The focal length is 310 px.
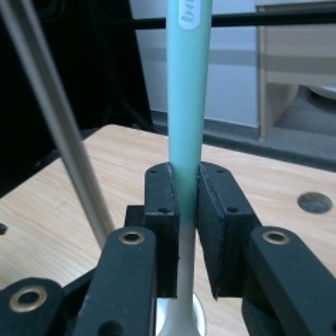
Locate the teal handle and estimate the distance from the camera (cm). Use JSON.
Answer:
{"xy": [187, 91], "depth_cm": 8.8}

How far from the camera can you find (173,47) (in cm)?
8.3

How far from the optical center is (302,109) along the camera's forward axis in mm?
1843

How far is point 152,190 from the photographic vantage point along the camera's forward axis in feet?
0.282

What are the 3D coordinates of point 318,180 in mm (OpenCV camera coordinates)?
(249, 21, 518)

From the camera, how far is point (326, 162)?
1.428m

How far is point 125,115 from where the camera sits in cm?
172.8

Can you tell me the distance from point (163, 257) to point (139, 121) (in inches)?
66.89

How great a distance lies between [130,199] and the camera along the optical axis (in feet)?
1.850

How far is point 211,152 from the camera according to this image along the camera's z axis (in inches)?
25.09

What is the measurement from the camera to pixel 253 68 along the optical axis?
4.814 feet

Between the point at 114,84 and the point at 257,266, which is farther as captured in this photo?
the point at 114,84

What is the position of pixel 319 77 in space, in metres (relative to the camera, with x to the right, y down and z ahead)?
(0.666, -0.399, 1.370)

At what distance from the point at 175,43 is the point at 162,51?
1.700 metres

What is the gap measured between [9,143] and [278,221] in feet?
4.022

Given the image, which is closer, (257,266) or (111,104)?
(257,266)

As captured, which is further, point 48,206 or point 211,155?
point 211,155

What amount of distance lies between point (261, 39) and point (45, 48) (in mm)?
1377
